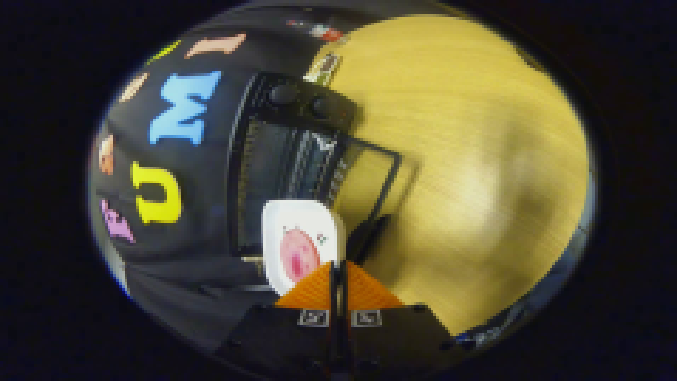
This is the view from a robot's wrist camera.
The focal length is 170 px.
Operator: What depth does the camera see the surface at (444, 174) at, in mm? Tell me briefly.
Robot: It's roughly 169 mm from the lens.
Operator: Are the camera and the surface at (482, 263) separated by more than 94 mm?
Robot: Yes.
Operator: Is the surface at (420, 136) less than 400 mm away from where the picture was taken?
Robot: Yes.
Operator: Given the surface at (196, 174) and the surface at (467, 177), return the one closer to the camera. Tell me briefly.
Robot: The surface at (467, 177), by the look of it.
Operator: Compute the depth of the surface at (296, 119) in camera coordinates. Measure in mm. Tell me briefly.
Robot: It's roughly 208 mm from the lens.
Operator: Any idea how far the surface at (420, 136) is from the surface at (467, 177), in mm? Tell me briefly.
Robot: Somewhere around 80 mm.
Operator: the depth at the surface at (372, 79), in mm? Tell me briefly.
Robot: Roughly 227 mm from the viewpoint.
